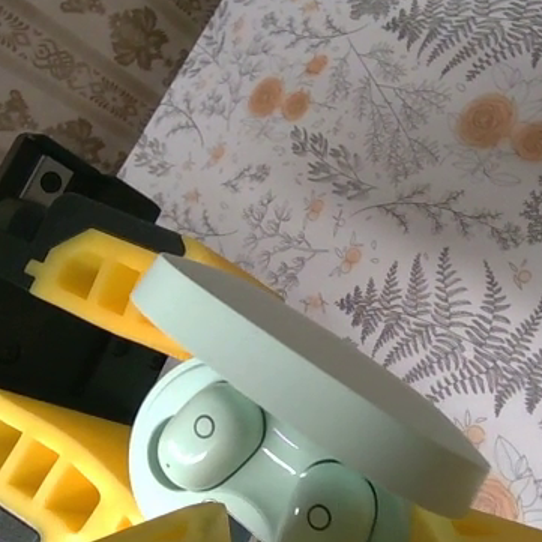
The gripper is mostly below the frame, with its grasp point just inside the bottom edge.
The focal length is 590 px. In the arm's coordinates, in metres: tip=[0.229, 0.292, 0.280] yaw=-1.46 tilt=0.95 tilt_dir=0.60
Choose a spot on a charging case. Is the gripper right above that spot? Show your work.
Charging case: at (331, 403)
Spot straight below the gripper: (323, 527)
Gap right in the image: about 0.018 m
Gap up in the image: about 0.014 m
Image right, in the arm's axes = (cos(yaw), sin(yaw)) = (cos(-1.46), sin(-1.46)) = (0.111, -0.994)
Image up, in the arm's axes = (-sin(yaw), cos(yaw)) = (0.994, 0.111)
Move = gap right * image right + gap up * image up = 0.018 * (0.111, -0.994) + 0.014 * (0.994, 0.111) = (0.016, -0.016) m
New position = tip + move = (0.229, 0.292) + (0.016, -0.016) = (0.245, 0.276) m
Distance to move = sqrt(0.016^2 + (-0.016)^2) = 0.023 m
Lined up (within 0.02 m)? 0.023 >= 0.02, so no
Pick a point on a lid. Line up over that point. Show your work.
Lid: at (284, 361)
Spot straight below the gripper: (323, 527)
Gap right in the image: about 0.013 m (measured parallel to the ground, though from here the point appears left of the landing spot)
Gap up in the image: about 0.019 m
Image right, in the arm's axes = (cos(yaw), sin(yaw)) = (cos(-1.46), sin(-1.46)) = (0.111, -0.994)
Image up, in the arm's axes = (-sin(yaw), cos(yaw)) = (0.994, 0.111)
Move = gap right * image right + gap up * image up = 0.013 * (0.111, -0.994) + 0.019 * (0.994, 0.111) = (0.020, -0.011) m
New position = tip + move = (0.229, 0.292) + (0.020, -0.011) = (0.249, 0.281) m
Distance to move = sqrt(0.020^2 + (-0.011)^2) = 0.023 m
Lined up before moving (within 0.02 m)? 0.023 >= 0.02, so no
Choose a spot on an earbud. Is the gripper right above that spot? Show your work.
Earbud: at (207, 440)
Spot straight below the gripper: (323, 527)
Gap right in the image: about -0.020 m
Gap up in the image: about 0.014 m
Image right, in the arm's axes = (cos(yaw), sin(yaw)) = (cos(-1.46), sin(-1.46)) = (0.111, -0.994)
Image up, in the arm's axes = (-sin(yaw), cos(yaw)) = (0.994, 0.111)
Move = gap right * image right + gap up * image up = -0.020 * (0.111, -0.994) + 0.014 * (0.994, 0.111) = (0.012, 0.021) m
New position = tip + move = (0.229, 0.292) + (0.012, 0.021) = (0.241, 0.313) m
Distance to move = sqrt(0.012^2 + 0.021^2) = 0.024 m
Lined up (within 0.02 m)? 0.024 >= 0.02, so no
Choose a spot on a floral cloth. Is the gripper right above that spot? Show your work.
Floral cloth: at (505, 162)
Spot straight below the gripper: (323, 527)
Gap right in the image: about -0.018 m (measured parallel to the ground, though from here the point appears right of the landing spot)
Gap up in the image: about 0.221 m
Image right, in the arm's axes = (cos(yaw), sin(yaw)) = (cos(-1.46), sin(-1.46)) = (0.111, -0.994)
Image up, in the arm's axes = (-sin(yaw), cos(yaw)) = (0.994, 0.111)
Move = gap right * image right + gap up * image up = -0.018 * (0.111, -0.994) + 0.221 * (0.994, 0.111) = (0.218, 0.042) m
New position = tip + move = (0.229, 0.292) + (0.218, 0.042) = (0.447, 0.334) m
Distance to move = sqrt(0.218^2 + 0.042^2) = 0.222 m
Lined up (within 0.02 m)? 0.222 >= 0.02, so no
